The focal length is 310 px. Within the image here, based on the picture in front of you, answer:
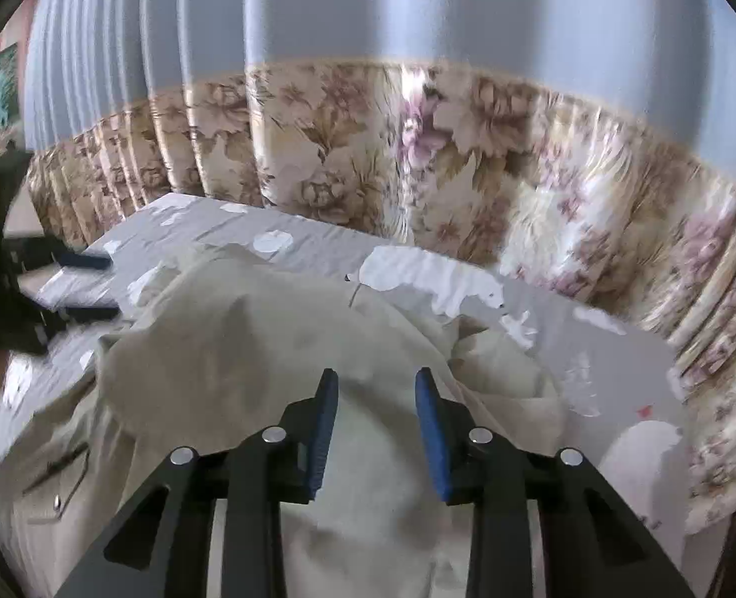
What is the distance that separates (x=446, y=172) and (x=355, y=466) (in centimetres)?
37.5

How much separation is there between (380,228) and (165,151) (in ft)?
1.75

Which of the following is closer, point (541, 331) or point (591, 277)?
point (541, 331)

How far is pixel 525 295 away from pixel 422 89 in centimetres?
28.5

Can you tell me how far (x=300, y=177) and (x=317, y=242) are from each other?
144 millimetres

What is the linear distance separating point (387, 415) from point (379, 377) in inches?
0.89

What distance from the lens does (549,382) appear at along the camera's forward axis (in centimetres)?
24.2

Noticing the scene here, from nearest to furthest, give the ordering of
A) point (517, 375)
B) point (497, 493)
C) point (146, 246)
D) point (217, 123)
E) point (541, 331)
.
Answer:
point (497, 493), point (517, 375), point (541, 331), point (146, 246), point (217, 123)

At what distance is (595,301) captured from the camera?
0.46m

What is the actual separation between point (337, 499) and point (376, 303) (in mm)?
133

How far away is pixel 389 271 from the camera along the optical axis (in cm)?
37.2

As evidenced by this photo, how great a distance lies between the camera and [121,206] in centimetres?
72.8

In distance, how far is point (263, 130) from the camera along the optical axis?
0.41m

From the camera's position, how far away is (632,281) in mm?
392

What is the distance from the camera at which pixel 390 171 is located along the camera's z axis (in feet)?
1.54

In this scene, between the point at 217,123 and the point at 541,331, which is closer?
the point at 541,331

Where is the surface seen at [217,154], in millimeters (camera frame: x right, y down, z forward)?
(-306, -294, 525)

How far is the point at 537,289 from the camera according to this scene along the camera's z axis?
1.150 ft

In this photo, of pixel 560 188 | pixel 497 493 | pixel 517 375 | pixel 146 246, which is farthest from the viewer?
pixel 146 246

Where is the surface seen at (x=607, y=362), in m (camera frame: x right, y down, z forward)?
(0.266, 0.071, 0.262)

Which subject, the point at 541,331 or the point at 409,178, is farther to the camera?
the point at 409,178

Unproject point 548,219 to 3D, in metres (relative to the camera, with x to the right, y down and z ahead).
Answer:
(0.259, -0.115, 0.380)

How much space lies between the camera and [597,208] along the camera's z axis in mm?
295
